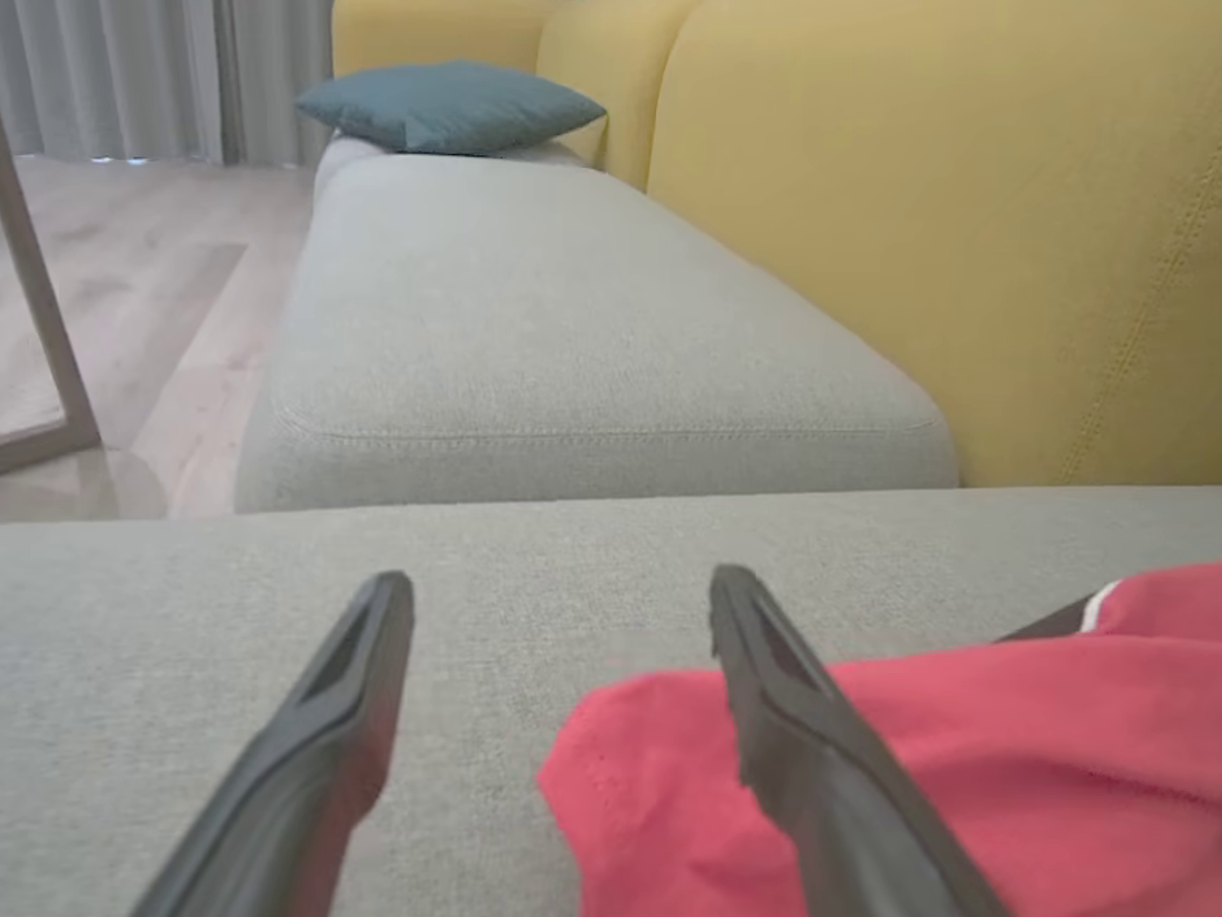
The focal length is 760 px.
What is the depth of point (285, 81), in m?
3.09
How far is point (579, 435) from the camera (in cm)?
52.6
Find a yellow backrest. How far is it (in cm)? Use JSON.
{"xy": [1120, 173], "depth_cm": 50.9}
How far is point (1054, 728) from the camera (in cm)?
14.9
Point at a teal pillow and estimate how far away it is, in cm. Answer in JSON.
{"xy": [422, 108], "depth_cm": 141.8}
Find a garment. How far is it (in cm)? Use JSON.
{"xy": [1126, 753], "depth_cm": 14.7}
